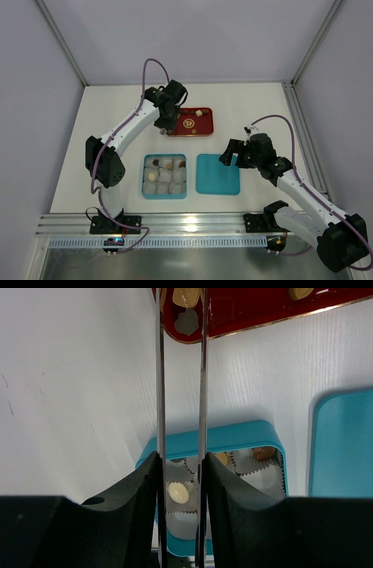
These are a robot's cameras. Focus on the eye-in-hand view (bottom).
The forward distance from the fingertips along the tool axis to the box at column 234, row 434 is 3.7 in.
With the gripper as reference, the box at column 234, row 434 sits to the right.
